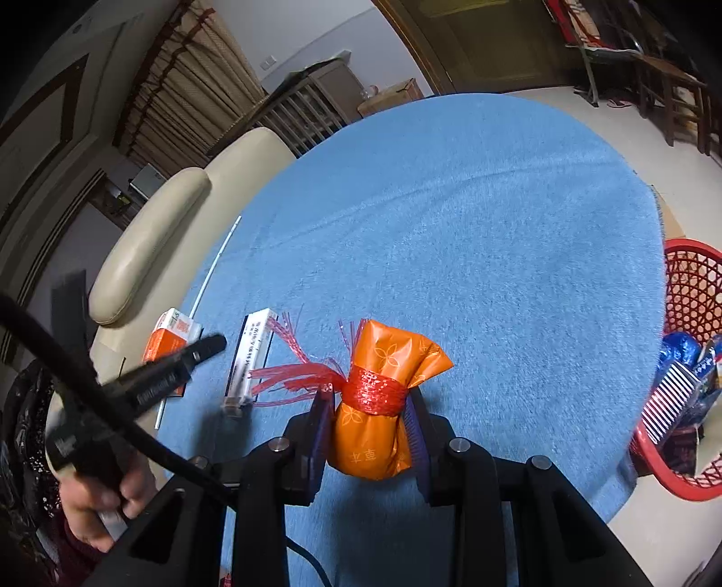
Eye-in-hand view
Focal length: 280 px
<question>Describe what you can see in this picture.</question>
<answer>Black gripper jaws hold a shiny wrapped bundle over a cloth-covered surface, with small boxes and a hand holding a black device on the left, a basket of items on the right, and a cream seat, curtain and door behind.</answer>
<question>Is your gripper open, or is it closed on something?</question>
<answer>Closed on something</answer>
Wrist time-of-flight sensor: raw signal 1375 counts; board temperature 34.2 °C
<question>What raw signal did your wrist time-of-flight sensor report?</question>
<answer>1375 counts</answer>
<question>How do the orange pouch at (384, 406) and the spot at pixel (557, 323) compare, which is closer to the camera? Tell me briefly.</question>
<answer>The orange pouch at (384, 406).</answer>
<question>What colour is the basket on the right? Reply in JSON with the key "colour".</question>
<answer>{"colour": "red"}</answer>
